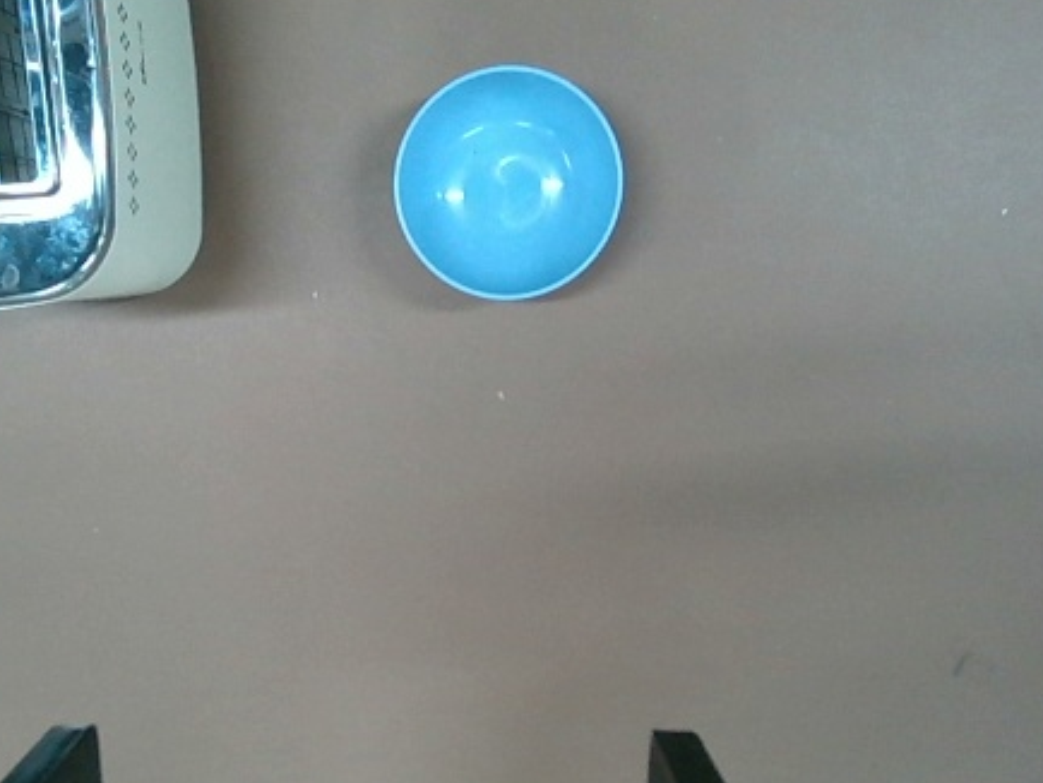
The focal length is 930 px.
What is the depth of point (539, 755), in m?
0.67
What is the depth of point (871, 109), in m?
0.59
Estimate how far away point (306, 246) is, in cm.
61.8
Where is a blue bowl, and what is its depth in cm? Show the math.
Location: (508, 171)
Edges: (509, 66), (509, 299)
Apparent size = 299 − 66 = 233 px
Real size ≈ 13.8 cm
Depth = focal length × real size ÷ apparent size = 930 × 13.8 ÷ 233 = 55.1 cm
